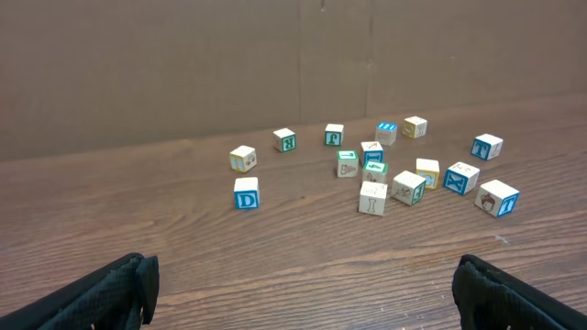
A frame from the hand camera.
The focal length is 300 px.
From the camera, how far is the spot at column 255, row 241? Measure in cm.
I'd estimate 34.3 cm.

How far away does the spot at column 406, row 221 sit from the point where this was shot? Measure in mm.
It's about 361 mm away.

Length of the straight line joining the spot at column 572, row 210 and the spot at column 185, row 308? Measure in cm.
Close to 45.8 cm.

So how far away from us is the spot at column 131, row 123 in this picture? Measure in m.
Roughly 0.570 m.

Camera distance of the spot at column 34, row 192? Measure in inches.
Its depth is about 18.1 in.

